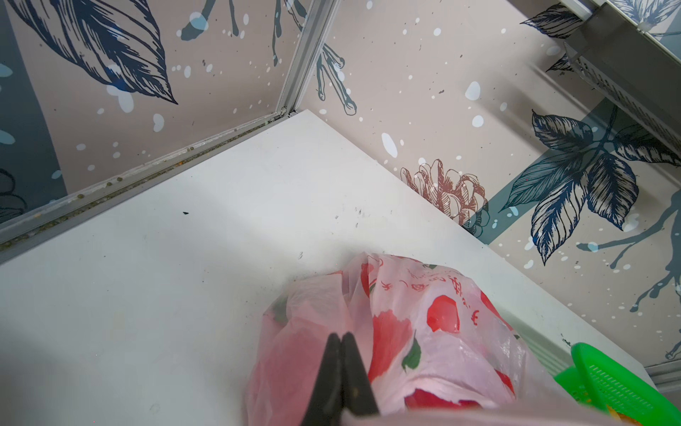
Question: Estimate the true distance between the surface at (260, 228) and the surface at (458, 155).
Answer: Approximately 49.0 cm

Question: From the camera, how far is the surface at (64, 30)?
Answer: Approximately 19.8 cm

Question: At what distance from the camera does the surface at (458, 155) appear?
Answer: Approximately 57.7 cm

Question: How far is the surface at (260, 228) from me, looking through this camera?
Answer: Approximately 32.1 cm

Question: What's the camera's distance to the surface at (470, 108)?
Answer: Approximately 52.6 cm

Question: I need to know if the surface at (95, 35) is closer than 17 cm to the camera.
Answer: No

